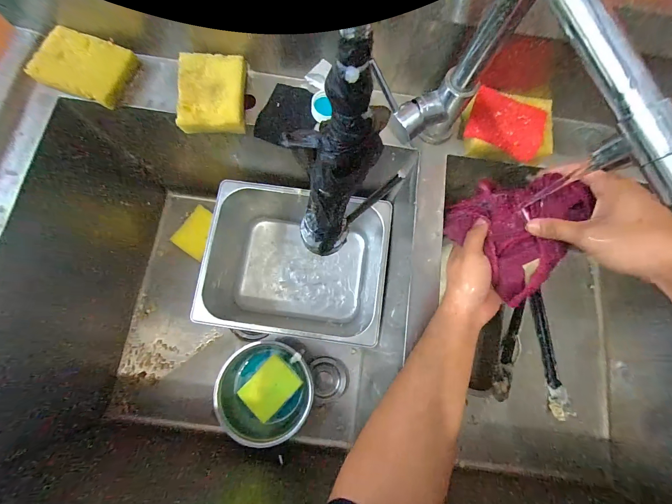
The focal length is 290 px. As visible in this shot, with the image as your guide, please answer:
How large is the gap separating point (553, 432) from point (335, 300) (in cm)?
53.2

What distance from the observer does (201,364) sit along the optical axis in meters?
0.628

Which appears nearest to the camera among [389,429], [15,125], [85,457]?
[389,429]

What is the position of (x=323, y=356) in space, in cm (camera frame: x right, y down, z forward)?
(-2.8, 22.7, 63.8)

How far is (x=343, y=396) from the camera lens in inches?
24.05

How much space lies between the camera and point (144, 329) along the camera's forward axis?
0.618 m

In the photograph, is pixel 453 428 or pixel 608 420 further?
pixel 608 420

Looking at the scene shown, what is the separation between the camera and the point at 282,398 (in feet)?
1.942

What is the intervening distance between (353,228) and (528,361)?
1.642 feet

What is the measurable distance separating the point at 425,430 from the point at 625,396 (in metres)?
0.653

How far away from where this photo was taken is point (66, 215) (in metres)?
0.473

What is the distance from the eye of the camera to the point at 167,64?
424 mm

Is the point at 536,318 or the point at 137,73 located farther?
the point at 536,318

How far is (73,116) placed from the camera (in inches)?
18.77

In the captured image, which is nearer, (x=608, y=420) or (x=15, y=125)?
(x=15, y=125)

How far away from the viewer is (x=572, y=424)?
612 millimetres

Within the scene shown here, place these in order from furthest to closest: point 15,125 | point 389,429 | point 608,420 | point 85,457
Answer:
point 608,420, point 85,457, point 15,125, point 389,429

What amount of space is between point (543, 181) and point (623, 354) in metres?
0.598

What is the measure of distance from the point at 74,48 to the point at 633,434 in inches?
46.37

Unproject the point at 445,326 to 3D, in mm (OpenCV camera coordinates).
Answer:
(118, 80, 316)

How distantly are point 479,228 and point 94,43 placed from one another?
1.794 ft

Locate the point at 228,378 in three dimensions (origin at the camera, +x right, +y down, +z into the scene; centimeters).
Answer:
(-20.9, 24.6, 57.0)

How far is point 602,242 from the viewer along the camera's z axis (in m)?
0.262
